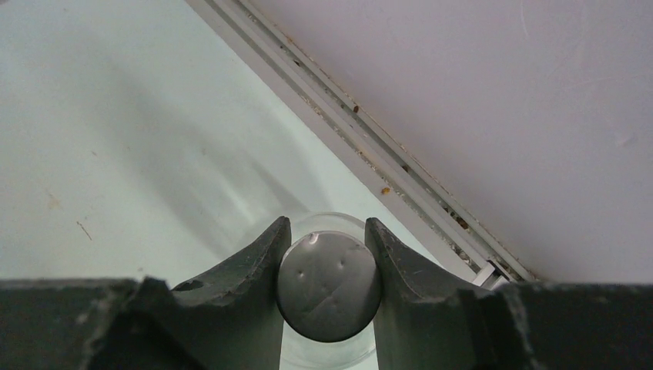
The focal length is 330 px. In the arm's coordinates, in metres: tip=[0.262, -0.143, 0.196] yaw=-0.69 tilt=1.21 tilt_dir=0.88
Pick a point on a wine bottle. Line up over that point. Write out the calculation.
Wine bottle: pixel (329, 287)
Where the gripper would land: (327, 265)
Offset right in the image ≈ 0.000 m
Offset up in the image ≈ -0.028 m
Image right, in the arm's axes = (cos(yaw), sin(yaw)) = (cos(-0.69), sin(-0.69)) = (0.771, -0.637)
Image up, in the arm's axes = (-sin(yaw), cos(yaw)) = (0.637, 0.771)
Move = offset right · image right + offset up · image up = 0.000 · (0.771, -0.637) + (-0.028) · (0.637, 0.771) = (-0.018, -0.022) m
Target = tip + move = (0.262, -0.143) + (-0.018, -0.022) = (0.244, -0.165) m
Length of the move = √((-0.018)² + (-0.022)²) = 0.028 m
Already lined up (within 0.02 m)? 0.028 ≥ 0.02, so no
